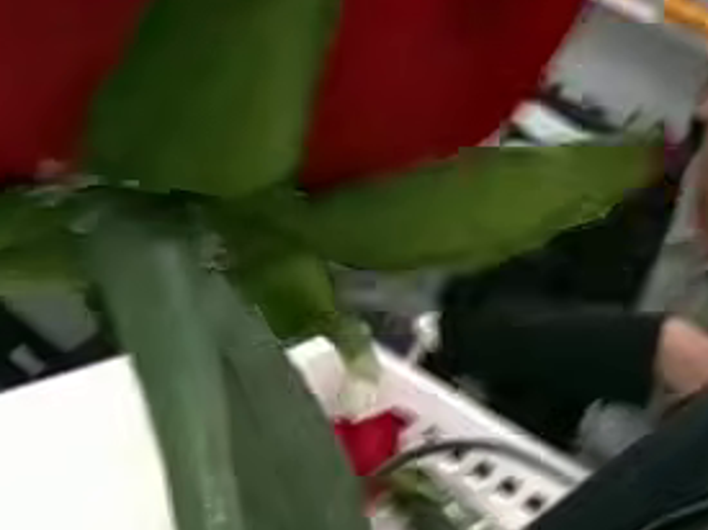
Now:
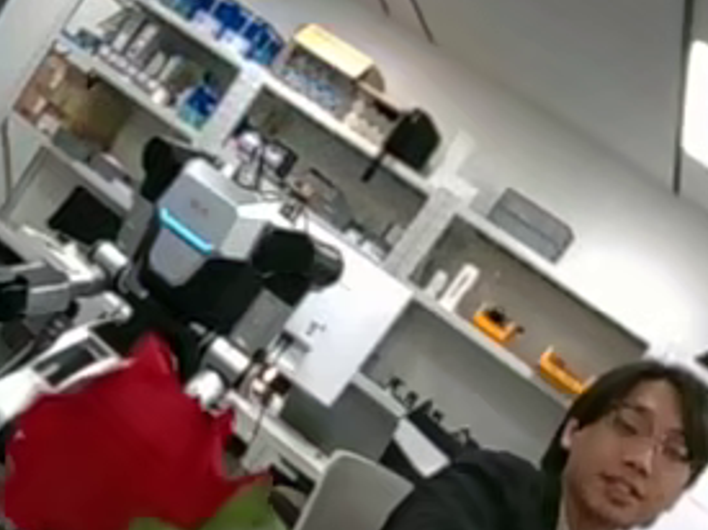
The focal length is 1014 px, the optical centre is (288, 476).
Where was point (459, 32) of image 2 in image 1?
out of view
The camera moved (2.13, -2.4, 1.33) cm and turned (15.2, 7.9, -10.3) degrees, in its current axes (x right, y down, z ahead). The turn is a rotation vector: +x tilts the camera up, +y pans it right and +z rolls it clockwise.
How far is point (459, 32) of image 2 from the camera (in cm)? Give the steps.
Match in image 1: out of view, so can't triangulate
Estimated depth ≈ 575.7 cm
